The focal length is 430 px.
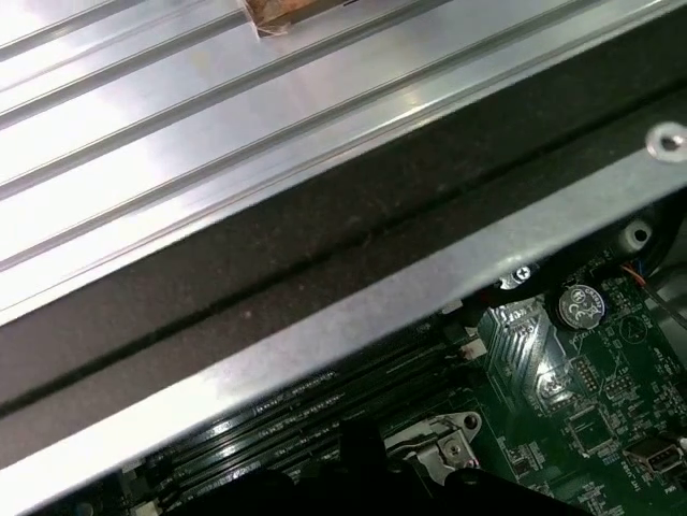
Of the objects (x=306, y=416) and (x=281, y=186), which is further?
(x=281, y=186)

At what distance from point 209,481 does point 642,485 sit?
18.4 centimetres

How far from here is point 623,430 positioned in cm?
18.2

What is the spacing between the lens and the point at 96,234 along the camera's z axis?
22.4cm

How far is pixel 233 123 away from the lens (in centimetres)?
23.3

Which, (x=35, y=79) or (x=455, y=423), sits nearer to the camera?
(x=455, y=423)

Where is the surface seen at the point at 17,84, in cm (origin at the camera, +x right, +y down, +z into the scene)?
(-18.4, -10.1, 23.7)

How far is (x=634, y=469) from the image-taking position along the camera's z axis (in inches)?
7.08

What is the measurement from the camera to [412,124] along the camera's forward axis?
0.235 meters

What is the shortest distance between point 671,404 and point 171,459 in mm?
218

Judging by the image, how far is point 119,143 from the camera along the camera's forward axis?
23.2cm

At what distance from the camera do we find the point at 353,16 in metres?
0.241

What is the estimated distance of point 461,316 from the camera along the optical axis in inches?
6.90

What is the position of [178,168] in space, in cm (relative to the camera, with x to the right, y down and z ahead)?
(-9.0, -5.2, 23.0)

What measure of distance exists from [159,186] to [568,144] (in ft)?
0.728

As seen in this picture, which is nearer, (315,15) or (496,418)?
(496,418)

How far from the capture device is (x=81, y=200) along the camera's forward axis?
0.226 m

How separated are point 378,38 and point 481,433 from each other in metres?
0.214

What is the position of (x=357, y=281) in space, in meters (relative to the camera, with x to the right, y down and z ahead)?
(0.001, 0.002, 0.045)

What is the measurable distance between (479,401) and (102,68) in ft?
0.872

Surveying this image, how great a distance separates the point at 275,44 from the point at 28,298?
19.2 centimetres
